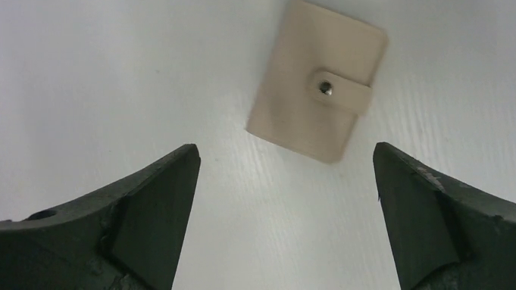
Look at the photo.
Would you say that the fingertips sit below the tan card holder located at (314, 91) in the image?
yes

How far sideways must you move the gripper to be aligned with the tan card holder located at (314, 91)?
2.1 cm right

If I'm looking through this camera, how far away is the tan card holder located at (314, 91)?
~24.7 cm

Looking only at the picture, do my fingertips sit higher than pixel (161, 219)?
yes

